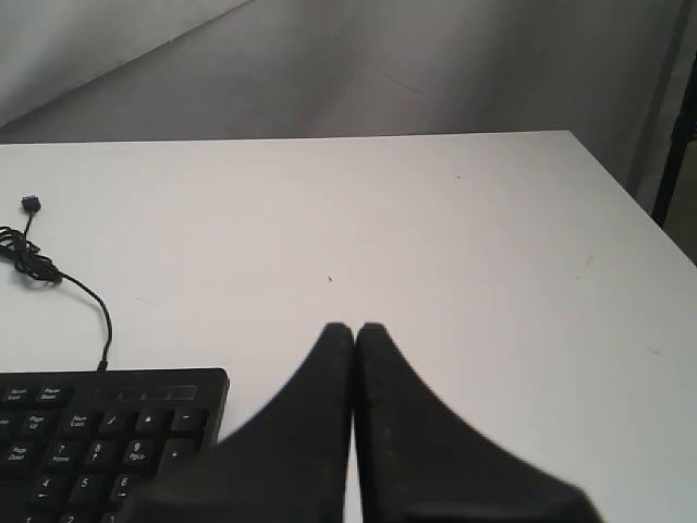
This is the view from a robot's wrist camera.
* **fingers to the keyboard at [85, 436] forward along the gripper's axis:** 13.0 cm
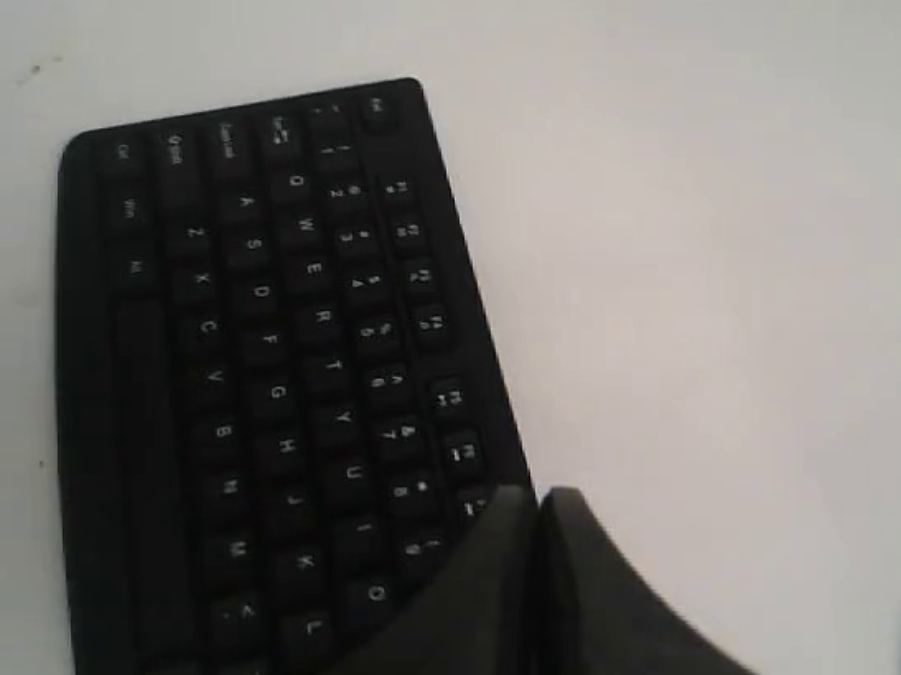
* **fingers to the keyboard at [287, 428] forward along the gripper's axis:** 14.1 cm
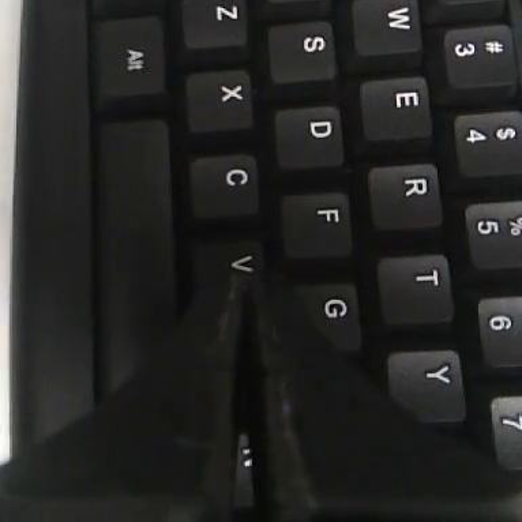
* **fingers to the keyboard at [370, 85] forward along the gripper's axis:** 4.2 cm
